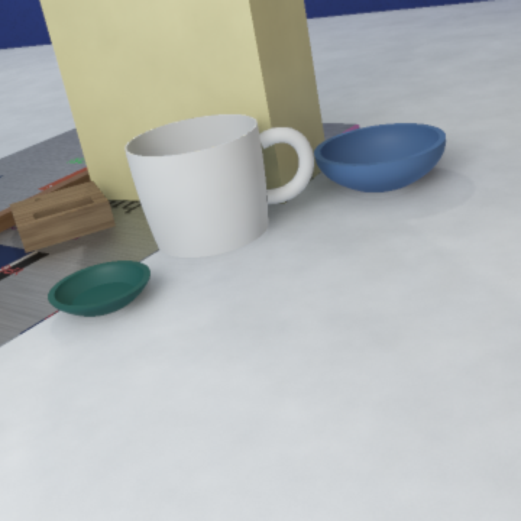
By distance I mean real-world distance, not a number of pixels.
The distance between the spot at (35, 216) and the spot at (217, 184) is 16.9 cm.
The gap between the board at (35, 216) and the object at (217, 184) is 4.7 cm.
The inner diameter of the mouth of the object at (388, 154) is 8.3 cm.
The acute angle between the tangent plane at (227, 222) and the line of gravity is 6°.
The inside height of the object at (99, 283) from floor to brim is 0.9 cm.
